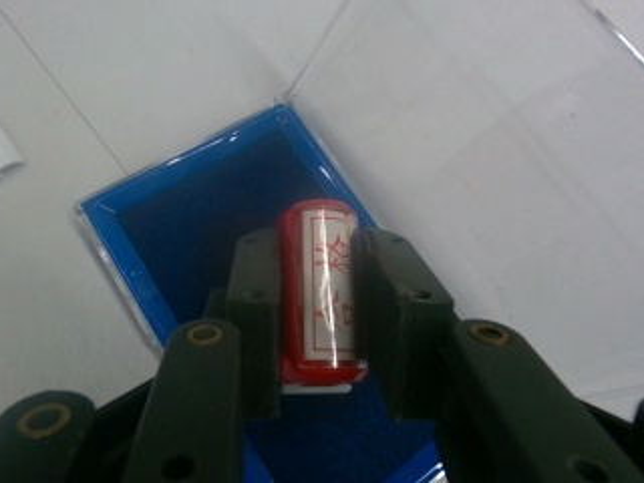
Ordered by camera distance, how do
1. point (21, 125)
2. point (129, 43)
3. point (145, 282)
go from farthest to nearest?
1. point (129, 43)
2. point (21, 125)
3. point (145, 282)

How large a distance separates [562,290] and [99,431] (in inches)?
7.04

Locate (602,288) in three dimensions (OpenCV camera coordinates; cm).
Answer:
(11.4, 1.9, 18.9)

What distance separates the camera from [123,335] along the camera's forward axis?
0.141 m

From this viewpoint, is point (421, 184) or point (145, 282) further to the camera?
point (421, 184)

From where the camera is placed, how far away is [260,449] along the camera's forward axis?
127 mm

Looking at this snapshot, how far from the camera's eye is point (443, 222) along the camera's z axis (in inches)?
7.14

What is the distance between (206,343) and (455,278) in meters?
0.128

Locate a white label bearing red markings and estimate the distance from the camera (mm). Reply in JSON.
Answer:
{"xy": [318, 288], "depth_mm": 97}

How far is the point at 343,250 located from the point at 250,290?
0.031 meters

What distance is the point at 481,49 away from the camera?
21.5 cm

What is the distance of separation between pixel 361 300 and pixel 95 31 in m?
0.162

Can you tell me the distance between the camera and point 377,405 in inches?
5.46

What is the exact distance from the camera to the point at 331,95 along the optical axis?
0.188m

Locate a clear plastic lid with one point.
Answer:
[500, 159]

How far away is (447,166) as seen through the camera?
19.0cm

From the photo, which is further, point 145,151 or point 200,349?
point 145,151

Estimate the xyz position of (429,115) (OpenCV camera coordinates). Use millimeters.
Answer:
(46, -55, 196)

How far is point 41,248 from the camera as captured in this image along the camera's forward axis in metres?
0.143
